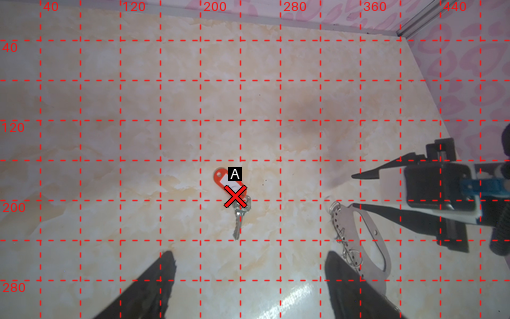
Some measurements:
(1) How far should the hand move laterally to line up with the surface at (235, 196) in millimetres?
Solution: left 13
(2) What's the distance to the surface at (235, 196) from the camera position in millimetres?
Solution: 230
